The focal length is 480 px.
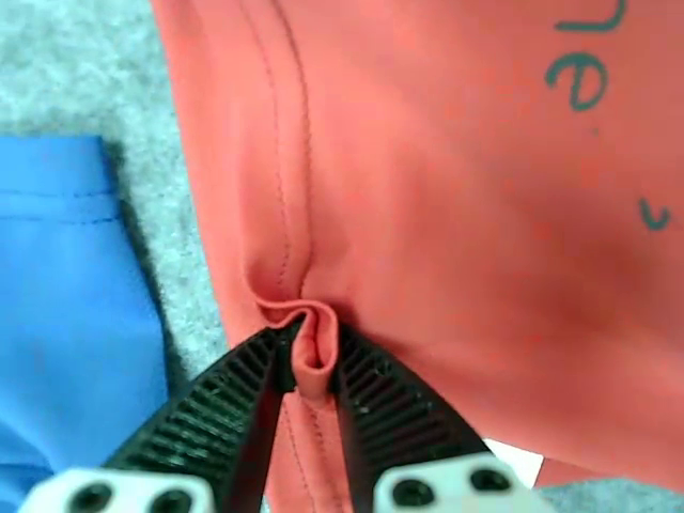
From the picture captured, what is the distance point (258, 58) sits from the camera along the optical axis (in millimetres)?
102

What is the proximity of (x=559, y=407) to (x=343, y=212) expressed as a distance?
0.243 ft

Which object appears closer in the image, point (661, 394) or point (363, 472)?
point (363, 472)

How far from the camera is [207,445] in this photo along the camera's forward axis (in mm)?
85

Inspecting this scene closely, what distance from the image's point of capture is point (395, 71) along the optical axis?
0.102 m

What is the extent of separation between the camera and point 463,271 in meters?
0.117

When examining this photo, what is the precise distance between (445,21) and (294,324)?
2.92 inches

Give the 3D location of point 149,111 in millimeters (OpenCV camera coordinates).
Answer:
(-40, -31, 108)

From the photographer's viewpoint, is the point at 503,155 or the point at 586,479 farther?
the point at 586,479

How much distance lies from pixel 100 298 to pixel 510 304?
101 mm

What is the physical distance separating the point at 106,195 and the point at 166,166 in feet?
0.048

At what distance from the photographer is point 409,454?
83mm

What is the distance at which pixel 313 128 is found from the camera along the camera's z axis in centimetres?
10.6

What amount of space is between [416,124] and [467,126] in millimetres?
11

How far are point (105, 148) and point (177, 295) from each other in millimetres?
39

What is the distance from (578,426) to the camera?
124 millimetres

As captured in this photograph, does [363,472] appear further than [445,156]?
No

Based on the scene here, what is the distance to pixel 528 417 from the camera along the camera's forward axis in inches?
4.87

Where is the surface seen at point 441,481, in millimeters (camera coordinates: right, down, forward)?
(17, 35, 74)

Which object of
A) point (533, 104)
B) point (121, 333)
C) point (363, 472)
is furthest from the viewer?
point (121, 333)

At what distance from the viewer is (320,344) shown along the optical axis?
11.8 centimetres

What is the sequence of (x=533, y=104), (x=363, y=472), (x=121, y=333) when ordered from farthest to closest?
(x=121, y=333)
(x=533, y=104)
(x=363, y=472)

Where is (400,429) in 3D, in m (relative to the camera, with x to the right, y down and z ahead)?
(0.013, 0.033, 0.089)
